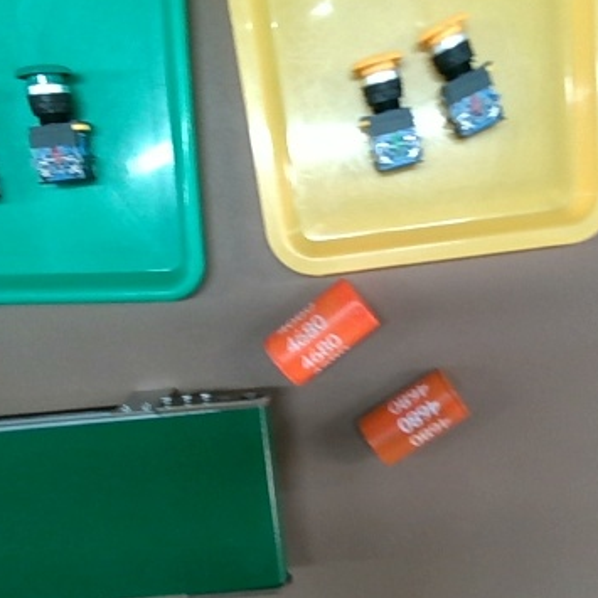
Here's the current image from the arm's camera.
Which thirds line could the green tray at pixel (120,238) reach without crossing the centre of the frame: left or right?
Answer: left
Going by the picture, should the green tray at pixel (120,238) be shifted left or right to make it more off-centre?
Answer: left
